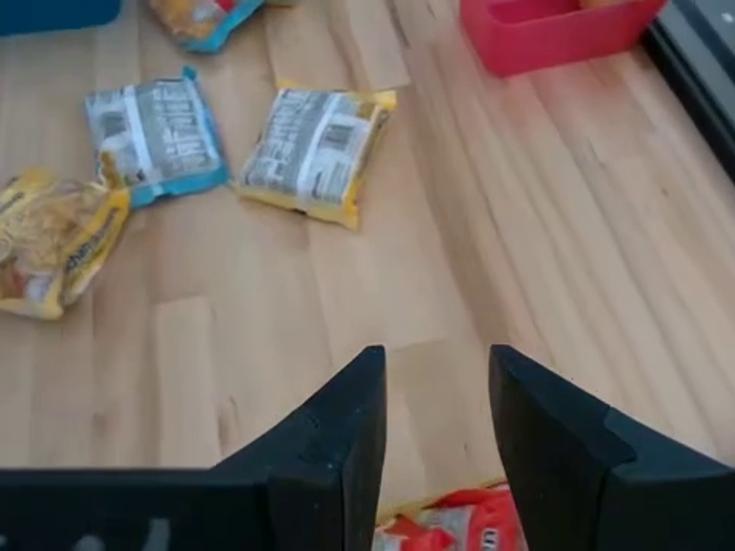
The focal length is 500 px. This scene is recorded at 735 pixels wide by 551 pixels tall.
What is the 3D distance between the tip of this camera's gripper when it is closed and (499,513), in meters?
0.18

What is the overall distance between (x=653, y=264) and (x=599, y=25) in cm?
24.4

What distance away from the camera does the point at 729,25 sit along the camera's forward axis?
1.69 m

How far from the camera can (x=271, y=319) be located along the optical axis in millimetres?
408

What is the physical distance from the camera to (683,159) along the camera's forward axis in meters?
0.45

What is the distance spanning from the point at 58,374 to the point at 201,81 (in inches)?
12.52

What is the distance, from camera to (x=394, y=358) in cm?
38.7

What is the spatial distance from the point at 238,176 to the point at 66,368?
0.703 ft

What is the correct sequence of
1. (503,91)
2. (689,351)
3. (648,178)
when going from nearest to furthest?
(689,351) < (648,178) < (503,91)

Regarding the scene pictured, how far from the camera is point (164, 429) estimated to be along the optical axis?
0.37 m

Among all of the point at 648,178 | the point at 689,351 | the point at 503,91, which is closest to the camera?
the point at 689,351

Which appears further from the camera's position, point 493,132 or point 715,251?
point 493,132

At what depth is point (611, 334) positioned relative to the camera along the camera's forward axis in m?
0.38

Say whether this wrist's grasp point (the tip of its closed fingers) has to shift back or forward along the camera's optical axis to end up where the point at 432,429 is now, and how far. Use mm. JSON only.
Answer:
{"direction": "forward", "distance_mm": 253}

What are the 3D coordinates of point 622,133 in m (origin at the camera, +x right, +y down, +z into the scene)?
(0.248, -0.138, 0.468)

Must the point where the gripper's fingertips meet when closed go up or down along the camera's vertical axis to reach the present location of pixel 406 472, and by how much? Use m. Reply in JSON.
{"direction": "down", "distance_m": 0.120}

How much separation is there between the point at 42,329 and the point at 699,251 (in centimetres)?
55.4

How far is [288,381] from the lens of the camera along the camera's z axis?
384 millimetres

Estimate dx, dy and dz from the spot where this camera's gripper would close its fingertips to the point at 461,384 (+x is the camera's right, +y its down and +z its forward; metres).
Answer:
(0.055, 0.064, 0.266)

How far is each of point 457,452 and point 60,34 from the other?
61.4cm

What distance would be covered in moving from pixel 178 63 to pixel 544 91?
388 mm

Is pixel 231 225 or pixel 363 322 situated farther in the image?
pixel 231 225

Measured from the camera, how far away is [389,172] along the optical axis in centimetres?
46.5

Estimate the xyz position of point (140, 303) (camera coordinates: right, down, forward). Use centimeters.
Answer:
(-18.8, 2.4, 42.2)

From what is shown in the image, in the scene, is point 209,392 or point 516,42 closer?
point 209,392

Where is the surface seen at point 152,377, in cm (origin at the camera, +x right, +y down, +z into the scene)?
(-16.6, 7.9, 39.3)

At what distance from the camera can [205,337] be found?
15.95 inches
